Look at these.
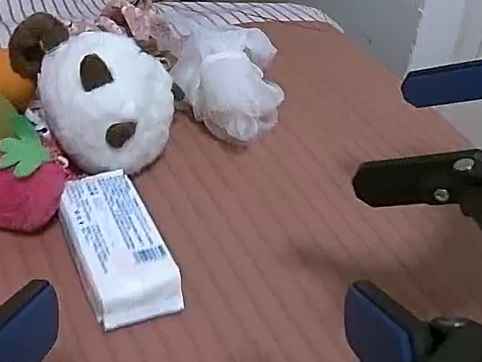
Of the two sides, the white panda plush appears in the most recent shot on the left.
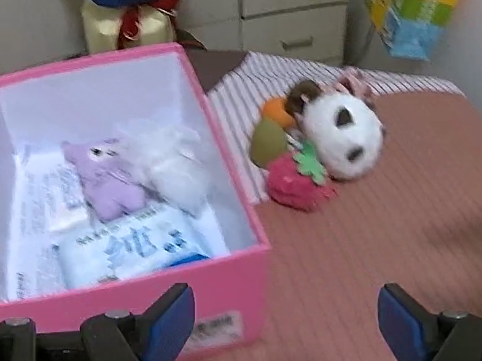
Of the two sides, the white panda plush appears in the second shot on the right.
